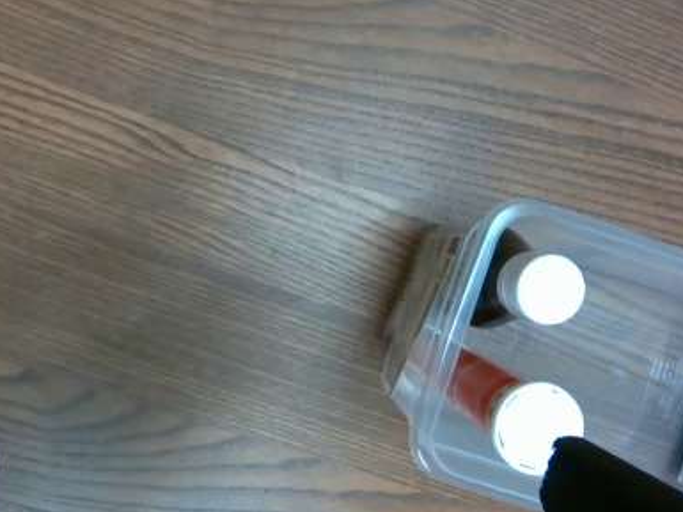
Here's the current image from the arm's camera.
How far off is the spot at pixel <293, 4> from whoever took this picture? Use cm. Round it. About 33 cm
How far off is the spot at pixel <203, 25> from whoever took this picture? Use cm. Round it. About 32 cm
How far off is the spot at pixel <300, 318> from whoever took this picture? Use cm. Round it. About 35 cm
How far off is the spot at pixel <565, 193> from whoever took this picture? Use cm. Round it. About 38 cm
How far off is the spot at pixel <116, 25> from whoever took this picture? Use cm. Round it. About 31 cm
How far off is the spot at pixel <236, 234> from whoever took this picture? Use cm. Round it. About 33 cm
